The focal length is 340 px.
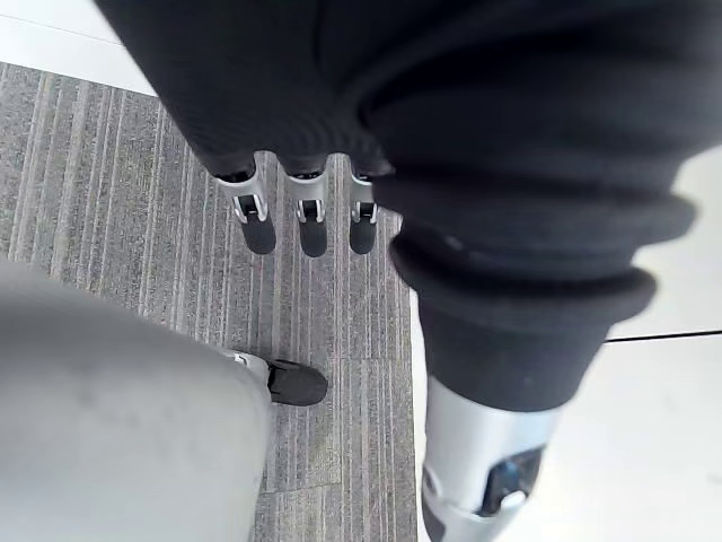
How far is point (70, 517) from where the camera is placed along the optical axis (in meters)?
0.109

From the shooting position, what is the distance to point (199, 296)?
0.513m

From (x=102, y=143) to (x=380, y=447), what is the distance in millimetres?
644

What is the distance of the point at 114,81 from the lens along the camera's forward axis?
1.713ft

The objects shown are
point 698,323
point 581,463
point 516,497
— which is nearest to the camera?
point 516,497

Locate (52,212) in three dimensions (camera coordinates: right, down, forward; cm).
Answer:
(-43.2, -9.2, 45.8)

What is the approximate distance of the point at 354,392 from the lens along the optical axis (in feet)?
1.932

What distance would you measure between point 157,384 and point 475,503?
137mm

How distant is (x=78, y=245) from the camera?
1.523 feet

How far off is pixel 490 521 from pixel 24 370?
159 millimetres

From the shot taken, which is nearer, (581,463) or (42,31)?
(581,463)

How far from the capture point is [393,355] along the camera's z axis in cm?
63.0

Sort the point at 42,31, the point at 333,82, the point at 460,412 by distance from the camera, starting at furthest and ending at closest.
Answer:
the point at 42,31
the point at 460,412
the point at 333,82

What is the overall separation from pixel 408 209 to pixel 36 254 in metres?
0.588

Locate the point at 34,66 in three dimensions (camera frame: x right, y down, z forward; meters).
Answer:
(-0.480, -0.305, 0.473)

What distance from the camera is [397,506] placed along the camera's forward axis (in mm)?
588

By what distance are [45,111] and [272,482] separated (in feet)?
2.053

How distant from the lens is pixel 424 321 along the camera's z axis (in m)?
0.075

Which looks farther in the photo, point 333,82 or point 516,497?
point 516,497

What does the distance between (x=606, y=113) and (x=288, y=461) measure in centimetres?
59.2

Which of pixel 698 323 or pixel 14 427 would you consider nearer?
pixel 14 427

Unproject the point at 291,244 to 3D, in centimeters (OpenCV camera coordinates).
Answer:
(-13.7, -6.2, 58.3)

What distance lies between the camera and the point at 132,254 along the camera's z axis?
487 mm
